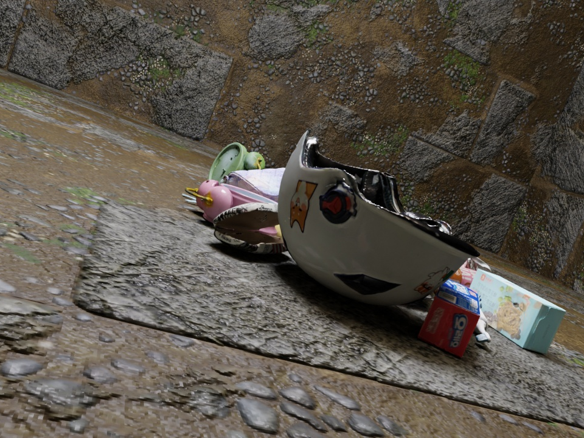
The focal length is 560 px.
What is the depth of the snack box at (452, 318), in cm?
71.9
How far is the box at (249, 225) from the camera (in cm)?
75.0
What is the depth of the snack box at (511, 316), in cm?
90.0
